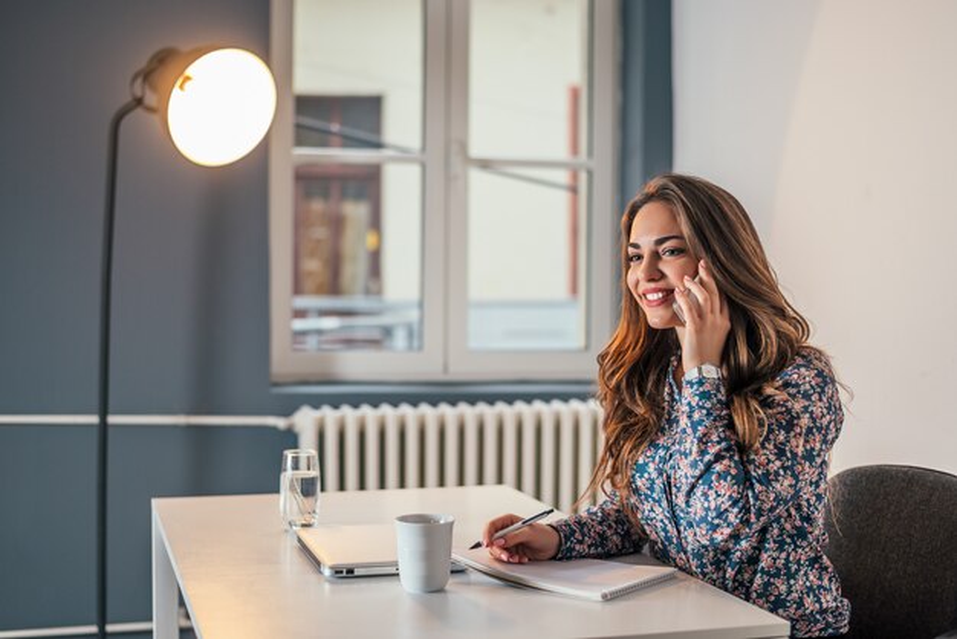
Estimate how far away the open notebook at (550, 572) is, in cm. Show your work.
Edges: (452, 557), (674, 577)
Real span ≈ 29.9 cm
Span in pixels = √((674 - 452)² + (577 - 557)²) = 223 px
Focal length ≈ 1160 px
Depth = focal length · real span / span in pixels = 1160 · 29.9 / 223 = 155.5 cm
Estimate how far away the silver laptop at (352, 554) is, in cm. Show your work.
Edges: (297, 543), (396, 538)
Real span ≈ 14.0 cm
Span in pixels = √((396 - 297)² + (543 - 538)²) = 99 px
Depth = focal length · real span / span in pixels = 1160 · 14.0 / 99 = 164.0 cm
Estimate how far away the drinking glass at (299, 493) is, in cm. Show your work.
Edges: (299, 448), (299, 527)
Real span ≈ 12.4 cm
Span in pixels = 527 - 448 = 79 px
Depth = focal length · real span / span in pixels = 1160 · 12.4 / 79 = 182.1 cm
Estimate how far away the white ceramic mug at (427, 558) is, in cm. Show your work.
Edges: (422, 513), (422, 594)
Real span ≈ 10.2 cm
Span in pixels = 594 - 513 = 81 px
Depth = focal length · real span / span in pixels = 1160 · 10.2 / 81 = 146.1 cm
